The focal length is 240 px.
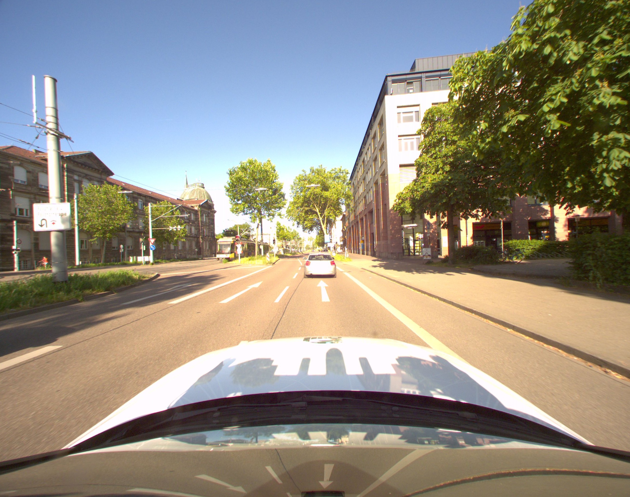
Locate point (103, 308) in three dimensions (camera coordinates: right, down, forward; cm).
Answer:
(-592, 165, 647)

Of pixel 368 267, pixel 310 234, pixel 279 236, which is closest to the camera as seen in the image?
pixel 368 267

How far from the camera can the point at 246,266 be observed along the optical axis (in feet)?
76.6

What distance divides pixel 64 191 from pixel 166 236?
15978 millimetres

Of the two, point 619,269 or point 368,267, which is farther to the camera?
point 368,267

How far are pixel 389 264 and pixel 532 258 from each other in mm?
10169

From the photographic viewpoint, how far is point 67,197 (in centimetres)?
3729

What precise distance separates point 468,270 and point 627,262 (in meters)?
6.39

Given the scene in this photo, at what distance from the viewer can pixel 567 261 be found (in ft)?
24.2

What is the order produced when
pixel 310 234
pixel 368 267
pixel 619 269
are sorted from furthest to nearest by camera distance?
pixel 310 234
pixel 368 267
pixel 619 269

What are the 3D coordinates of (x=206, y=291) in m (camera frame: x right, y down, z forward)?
(-4.32, 1.67, 9.05)

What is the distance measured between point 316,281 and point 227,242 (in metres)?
23.6

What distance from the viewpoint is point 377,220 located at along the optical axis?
33.8 meters

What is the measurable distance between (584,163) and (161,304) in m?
12.0

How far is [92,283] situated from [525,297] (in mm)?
13821

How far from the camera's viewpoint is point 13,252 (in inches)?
1230

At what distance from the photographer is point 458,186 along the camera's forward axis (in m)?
12.5

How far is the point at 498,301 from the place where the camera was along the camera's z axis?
5.96 metres

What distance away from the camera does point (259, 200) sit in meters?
31.4

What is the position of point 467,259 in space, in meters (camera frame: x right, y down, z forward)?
(10.01, 0.82, 15.90)

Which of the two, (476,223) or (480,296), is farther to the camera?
(476,223)

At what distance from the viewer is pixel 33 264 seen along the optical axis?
3336 cm

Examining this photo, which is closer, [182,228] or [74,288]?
[74,288]
